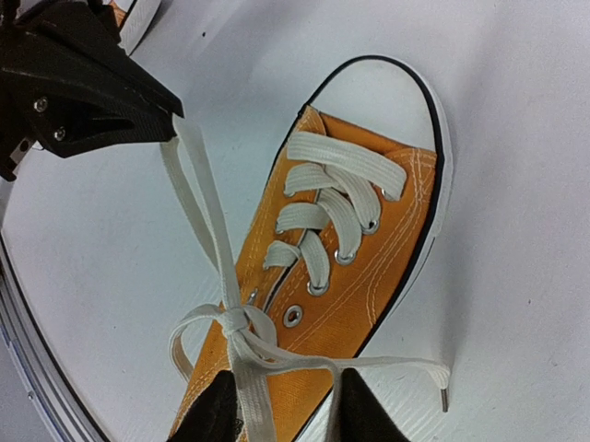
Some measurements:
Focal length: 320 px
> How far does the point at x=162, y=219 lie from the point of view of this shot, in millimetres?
Close to 223 mm.
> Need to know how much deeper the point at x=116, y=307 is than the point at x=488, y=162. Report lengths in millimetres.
85 mm more distance.
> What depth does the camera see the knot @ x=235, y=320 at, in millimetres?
Close to 99 mm.
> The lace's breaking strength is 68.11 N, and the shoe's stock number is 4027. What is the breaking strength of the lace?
68.11 N
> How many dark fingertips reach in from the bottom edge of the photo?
Two
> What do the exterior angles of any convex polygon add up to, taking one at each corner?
They always add up to 360 degrees.
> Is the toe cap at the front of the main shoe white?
Yes, it is white.
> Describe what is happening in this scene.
An orange canvas shoe with white laces lies on a pale surface. A black gripper at the upper left pulls on a loop of the lace, which is tied near the middle of the shoe. Two more dark fingertips reach in from the bottom edge.
